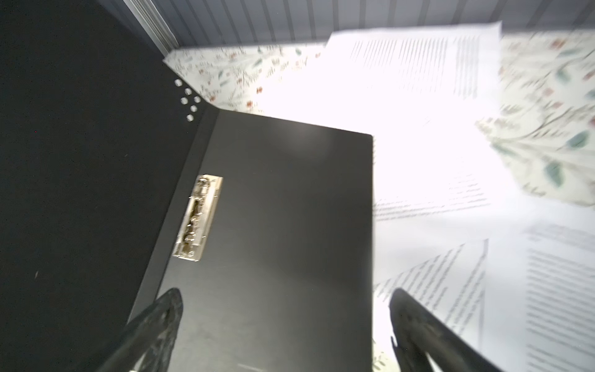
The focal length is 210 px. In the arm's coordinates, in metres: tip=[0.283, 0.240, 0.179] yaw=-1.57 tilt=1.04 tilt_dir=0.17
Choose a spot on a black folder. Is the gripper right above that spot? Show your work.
Black folder: pixel (106, 150)
Where the gripper would land: (323, 309)
Error right in the picture ≈ -0.174 m
Error up in the picture ≈ 0.120 m
Picture right, in the arm's axes = (cos(yaw), sin(yaw)) = (cos(-1.57), sin(-1.57)) = (0.001, -1.000)
Picture up, in the arm's axes = (-sin(yaw), cos(yaw)) = (1.000, 0.001)
Move = error right × picture right + error up × picture up = -0.174 × (0.001, -1.000) + 0.120 × (1.000, 0.001) = (0.120, 0.174) m
Target = tip + move = (0.283, 0.240) + (0.120, 0.174) = (0.403, 0.414) m
Distance to move = √(0.120² + 0.174²) = 0.211 m
Lined up (within 0.02 m)? 0.211 ≥ 0.02, so no
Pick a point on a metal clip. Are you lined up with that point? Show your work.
Metal clip: pixel (195, 228)
Where the gripper would land: (323, 309)
Error right in the picture ≈ -0.135 m
Error up in the picture ≈ 0.078 m
Picture right, in the arm's axes = (cos(yaw), sin(yaw)) = (cos(-1.57), sin(-1.57)) = (0.001, -1.000)
Picture up, in the arm's axes = (-sin(yaw), cos(yaw)) = (1.000, 0.001)
Move = error right × picture right + error up × picture up = -0.135 × (0.001, -1.000) + 0.078 × (1.000, 0.001) = (0.078, 0.135) m
Target = tip + move = (0.283, 0.240) + (0.078, 0.135) = (0.361, 0.375) m
Distance to move = √(0.078² + 0.135²) = 0.156 m
Lined up (within 0.02 m)? 0.156 ≥ 0.02, so no
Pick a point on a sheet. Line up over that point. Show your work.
Sheet: pixel (523, 272)
Where the gripper would land: (323, 309)
Error right in the picture ≈ 0.200 m
Error up in the picture ≈ 0.029 m
Picture right, in the arm's axes = (cos(yaw), sin(yaw)) = (cos(-1.57), sin(-1.57)) = (0.001, -1.000)
Picture up, in the arm's axes = (-sin(yaw), cos(yaw)) = (1.000, 0.001)
Move = error right × picture right + error up × picture up = 0.200 × (0.001, -1.000) + 0.029 × (1.000, 0.001) = (0.029, -0.200) m
Target = tip + move = (0.283, 0.240) + (0.029, -0.200) = (0.312, 0.040) m
Distance to move = √(0.029² + (-0.200)²) = 0.202 m
Already lined up (within 0.02 m)? 0.202 ≥ 0.02, so no
